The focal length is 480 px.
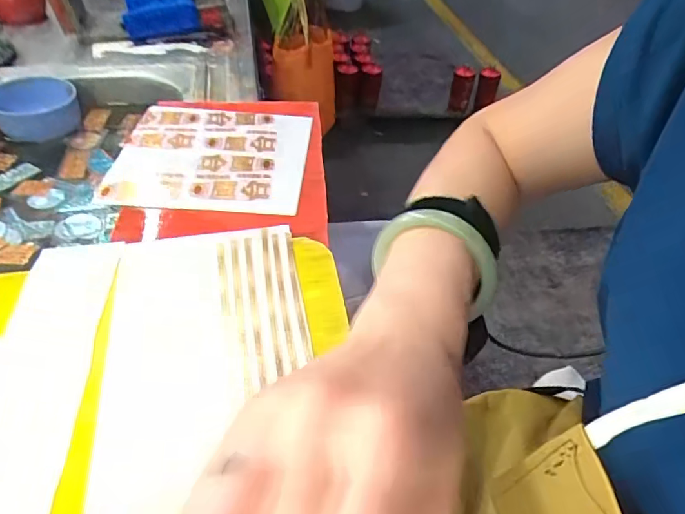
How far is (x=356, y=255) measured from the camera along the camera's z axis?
1179 millimetres

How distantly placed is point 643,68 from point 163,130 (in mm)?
542

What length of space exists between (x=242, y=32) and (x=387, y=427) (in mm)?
900

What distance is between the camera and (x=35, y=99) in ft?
2.269

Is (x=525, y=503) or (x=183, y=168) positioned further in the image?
(x=183, y=168)

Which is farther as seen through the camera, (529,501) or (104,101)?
(104,101)

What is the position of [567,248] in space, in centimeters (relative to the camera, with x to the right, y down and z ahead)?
(67.3, -2.4, 140.6)

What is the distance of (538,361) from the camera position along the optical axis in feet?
3.754

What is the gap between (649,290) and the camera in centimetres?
22.7

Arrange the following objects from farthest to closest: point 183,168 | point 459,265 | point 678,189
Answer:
point 183,168, point 459,265, point 678,189

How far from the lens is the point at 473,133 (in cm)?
34.0

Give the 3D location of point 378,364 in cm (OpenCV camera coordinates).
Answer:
(1.3, 3.9, 17.6)

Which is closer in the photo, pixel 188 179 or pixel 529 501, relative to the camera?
pixel 529 501

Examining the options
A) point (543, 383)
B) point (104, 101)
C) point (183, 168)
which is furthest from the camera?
point (104, 101)

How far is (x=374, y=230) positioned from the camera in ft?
3.912

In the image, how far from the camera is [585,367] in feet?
3.767

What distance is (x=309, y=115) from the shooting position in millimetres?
664

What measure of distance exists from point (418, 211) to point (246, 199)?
291 millimetres

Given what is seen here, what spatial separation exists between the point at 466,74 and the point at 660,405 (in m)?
2.206

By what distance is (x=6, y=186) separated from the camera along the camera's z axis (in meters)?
0.610

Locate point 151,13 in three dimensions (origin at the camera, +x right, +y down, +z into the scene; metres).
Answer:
(-0.331, -0.422, 0.833)

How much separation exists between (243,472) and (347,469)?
36 millimetres

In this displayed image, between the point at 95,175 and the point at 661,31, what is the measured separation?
626mm
